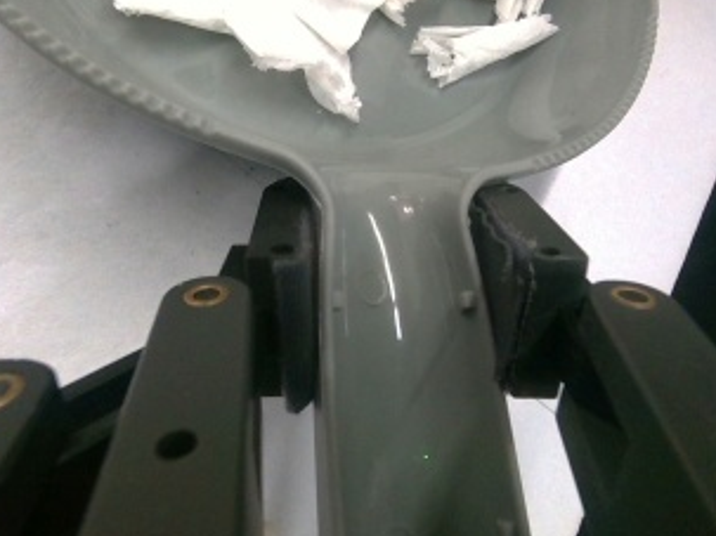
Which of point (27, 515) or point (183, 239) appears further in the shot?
point (183, 239)

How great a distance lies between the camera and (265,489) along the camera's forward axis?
4.46 inches

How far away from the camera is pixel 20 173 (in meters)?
0.110

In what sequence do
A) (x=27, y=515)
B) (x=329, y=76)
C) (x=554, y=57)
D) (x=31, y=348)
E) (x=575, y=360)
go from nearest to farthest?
1. (x=27, y=515)
2. (x=575, y=360)
3. (x=31, y=348)
4. (x=329, y=76)
5. (x=554, y=57)

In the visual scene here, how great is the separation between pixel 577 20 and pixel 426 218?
101mm

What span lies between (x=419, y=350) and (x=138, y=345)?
0.063 m

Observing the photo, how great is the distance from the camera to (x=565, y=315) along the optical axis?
83mm

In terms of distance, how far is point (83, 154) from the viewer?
11.5cm

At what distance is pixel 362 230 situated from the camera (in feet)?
0.314

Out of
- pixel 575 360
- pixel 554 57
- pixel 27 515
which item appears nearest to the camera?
pixel 27 515

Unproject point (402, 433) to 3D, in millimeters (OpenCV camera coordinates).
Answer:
(7, 26, 80)

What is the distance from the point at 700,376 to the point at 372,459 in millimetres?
46

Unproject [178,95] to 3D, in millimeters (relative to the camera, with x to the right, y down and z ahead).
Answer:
(-41, -39, 117)

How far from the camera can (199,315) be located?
7.4 centimetres

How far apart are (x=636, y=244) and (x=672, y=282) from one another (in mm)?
18

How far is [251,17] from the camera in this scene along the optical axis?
126 mm

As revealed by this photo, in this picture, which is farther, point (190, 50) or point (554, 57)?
point (554, 57)

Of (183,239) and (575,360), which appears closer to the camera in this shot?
(575,360)

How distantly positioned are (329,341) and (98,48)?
0.086m

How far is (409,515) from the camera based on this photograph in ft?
0.244

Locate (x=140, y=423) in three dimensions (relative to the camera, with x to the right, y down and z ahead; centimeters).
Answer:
(-2.4, 1.7, 5.6)

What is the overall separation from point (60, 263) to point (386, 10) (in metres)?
0.110

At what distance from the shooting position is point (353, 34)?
0.464 feet
